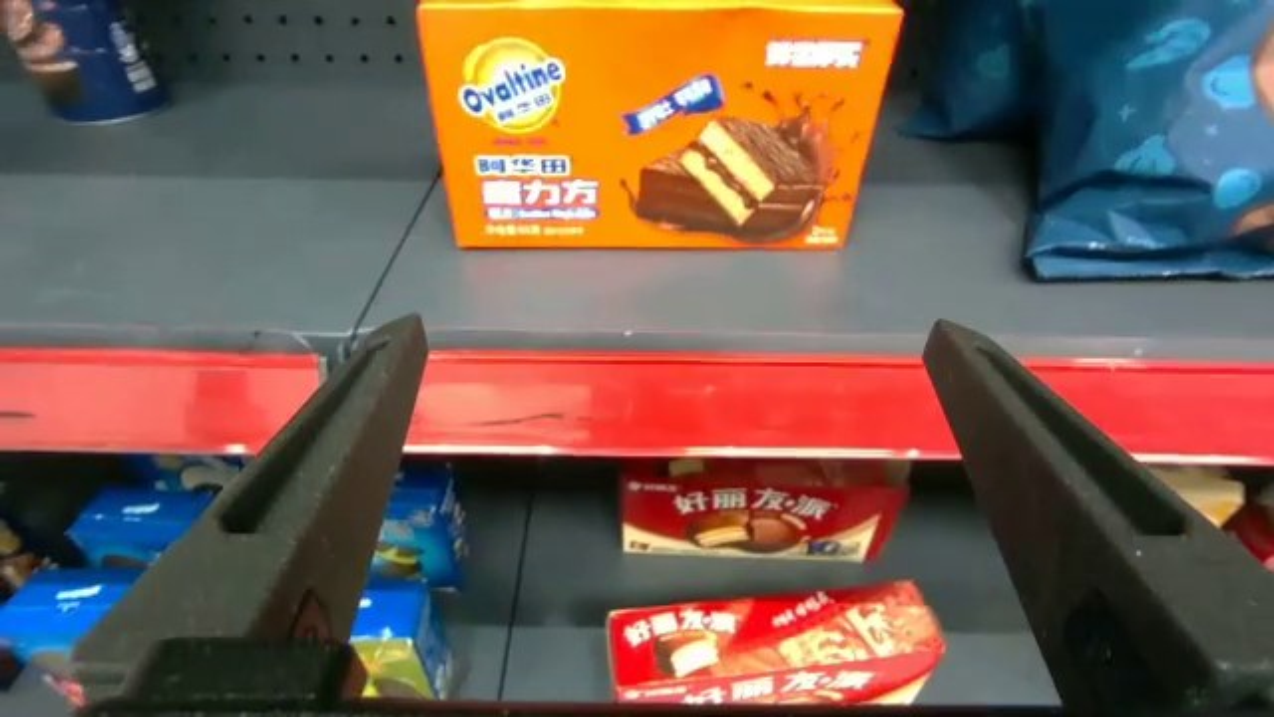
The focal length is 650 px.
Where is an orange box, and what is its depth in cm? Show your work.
Position in the image: (657, 122)
Edge pixels: (436, 124), (874, 124)
Size in pixels = 874 − 436 = 438 px
Actual size ≈ 18.1 cm
Depth = focal length × actual size ÷ size in pixels = 650 × 18.1 ÷ 438 = 26.9 cm
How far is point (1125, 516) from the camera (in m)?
0.083
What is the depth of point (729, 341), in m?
0.256
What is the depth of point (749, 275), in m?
0.292
